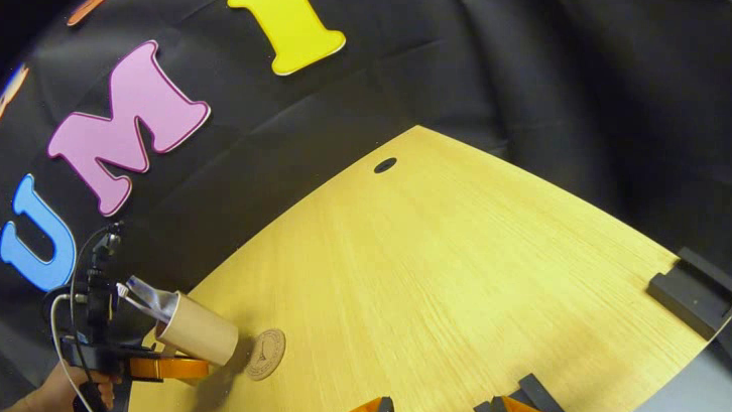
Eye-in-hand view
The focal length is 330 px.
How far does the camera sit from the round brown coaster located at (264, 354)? About 399 mm.
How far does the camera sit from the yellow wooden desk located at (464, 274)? About 313 mm.
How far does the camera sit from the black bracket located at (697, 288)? About 129 mm.
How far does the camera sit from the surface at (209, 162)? About 704 mm.
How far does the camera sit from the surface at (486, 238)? About 340 mm.
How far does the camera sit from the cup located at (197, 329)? About 337 mm.
